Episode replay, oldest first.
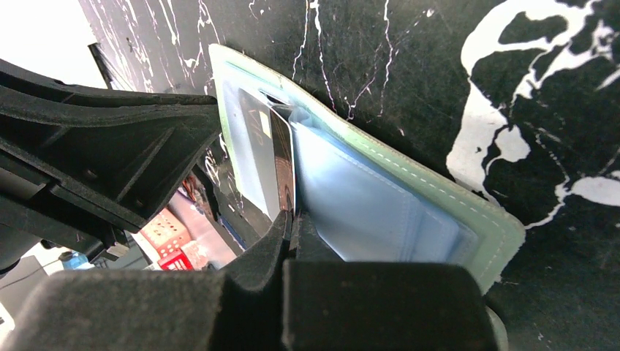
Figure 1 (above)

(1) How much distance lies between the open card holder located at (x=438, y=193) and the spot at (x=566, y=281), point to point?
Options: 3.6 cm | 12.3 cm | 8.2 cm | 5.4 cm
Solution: 3.6 cm
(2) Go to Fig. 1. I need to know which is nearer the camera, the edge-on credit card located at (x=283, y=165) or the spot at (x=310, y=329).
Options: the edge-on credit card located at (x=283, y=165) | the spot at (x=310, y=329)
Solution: the spot at (x=310, y=329)
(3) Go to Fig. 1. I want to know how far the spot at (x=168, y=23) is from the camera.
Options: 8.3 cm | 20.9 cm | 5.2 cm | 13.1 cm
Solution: 20.9 cm
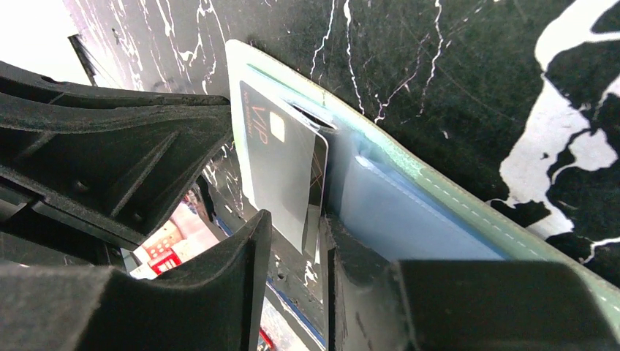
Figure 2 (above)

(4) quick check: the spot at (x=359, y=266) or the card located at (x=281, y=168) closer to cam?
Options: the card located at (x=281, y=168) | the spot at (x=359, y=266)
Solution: the spot at (x=359, y=266)
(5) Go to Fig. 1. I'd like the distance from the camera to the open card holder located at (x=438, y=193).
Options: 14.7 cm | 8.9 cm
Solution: 8.9 cm
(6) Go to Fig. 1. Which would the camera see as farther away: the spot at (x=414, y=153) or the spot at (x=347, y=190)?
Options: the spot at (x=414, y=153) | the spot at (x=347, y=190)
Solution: the spot at (x=347, y=190)
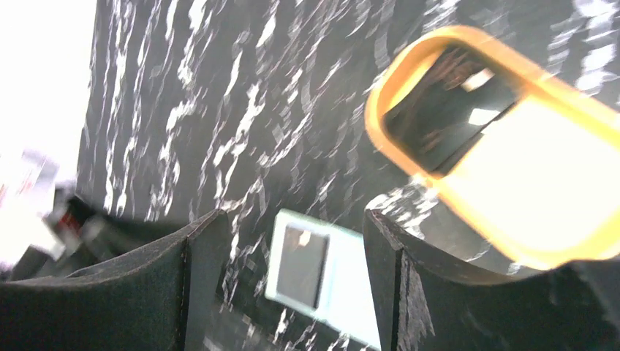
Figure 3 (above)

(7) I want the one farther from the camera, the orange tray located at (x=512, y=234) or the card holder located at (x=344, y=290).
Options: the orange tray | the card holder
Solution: the card holder
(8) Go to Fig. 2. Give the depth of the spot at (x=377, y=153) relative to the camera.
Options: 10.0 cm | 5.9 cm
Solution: 10.0 cm
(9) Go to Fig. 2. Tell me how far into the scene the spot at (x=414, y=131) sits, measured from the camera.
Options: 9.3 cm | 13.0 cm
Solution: 9.3 cm
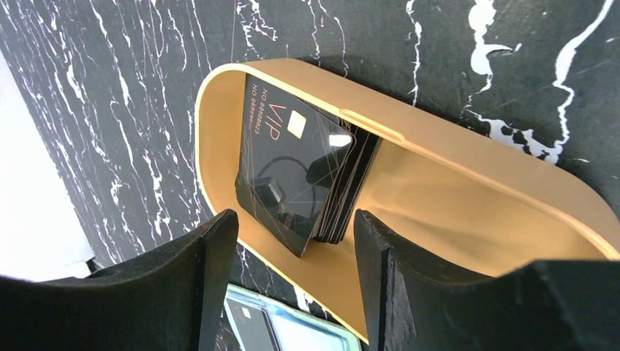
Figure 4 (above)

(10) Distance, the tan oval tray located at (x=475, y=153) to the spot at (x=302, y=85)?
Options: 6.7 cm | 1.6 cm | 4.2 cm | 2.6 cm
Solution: 6.7 cm
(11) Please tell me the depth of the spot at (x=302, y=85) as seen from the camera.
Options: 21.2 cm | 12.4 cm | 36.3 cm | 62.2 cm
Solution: 12.4 cm
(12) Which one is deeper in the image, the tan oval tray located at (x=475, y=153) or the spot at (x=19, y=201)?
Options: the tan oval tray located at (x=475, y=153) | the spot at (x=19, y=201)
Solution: the spot at (x=19, y=201)
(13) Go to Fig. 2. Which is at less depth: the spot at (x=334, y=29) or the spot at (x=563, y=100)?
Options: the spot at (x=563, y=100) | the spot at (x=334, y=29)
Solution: the spot at (x=563, y=100)
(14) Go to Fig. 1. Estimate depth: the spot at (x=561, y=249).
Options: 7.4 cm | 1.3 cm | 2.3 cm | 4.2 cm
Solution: 7.4 cm
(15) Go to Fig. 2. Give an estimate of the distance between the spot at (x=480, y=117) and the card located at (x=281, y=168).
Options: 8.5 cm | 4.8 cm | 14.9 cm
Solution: 8.5 cm
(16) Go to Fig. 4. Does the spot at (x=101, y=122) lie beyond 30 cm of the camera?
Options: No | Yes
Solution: Yes
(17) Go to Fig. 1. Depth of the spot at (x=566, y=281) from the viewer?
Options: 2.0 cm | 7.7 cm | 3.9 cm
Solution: 7.7 cm
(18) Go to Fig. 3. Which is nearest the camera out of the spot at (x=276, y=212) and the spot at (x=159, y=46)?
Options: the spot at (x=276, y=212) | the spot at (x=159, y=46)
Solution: the spot at (x=276, y=212)
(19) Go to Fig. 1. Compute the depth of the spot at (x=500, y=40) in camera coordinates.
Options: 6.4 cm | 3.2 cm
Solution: 6.4 cm
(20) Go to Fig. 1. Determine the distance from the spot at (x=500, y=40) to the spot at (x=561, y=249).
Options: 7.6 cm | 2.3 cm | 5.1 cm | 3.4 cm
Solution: 5.1 cm
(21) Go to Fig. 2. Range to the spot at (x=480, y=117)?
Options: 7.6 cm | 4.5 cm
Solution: 7.6 cm
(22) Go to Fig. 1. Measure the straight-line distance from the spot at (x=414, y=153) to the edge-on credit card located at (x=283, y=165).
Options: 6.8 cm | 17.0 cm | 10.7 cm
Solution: 6.8 cm
